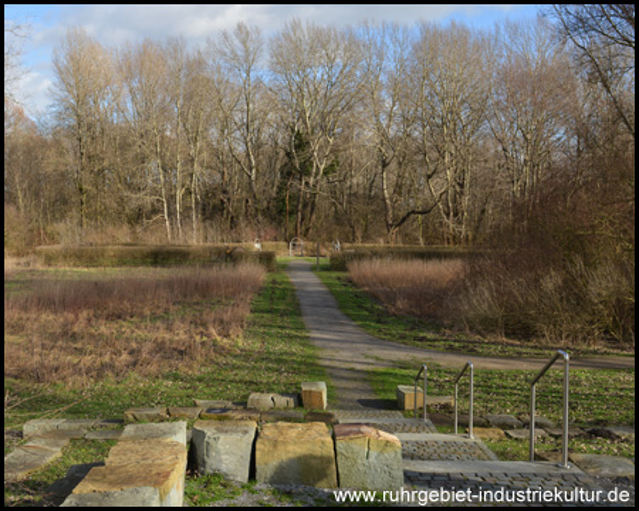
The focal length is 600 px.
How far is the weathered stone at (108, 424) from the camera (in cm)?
757.8
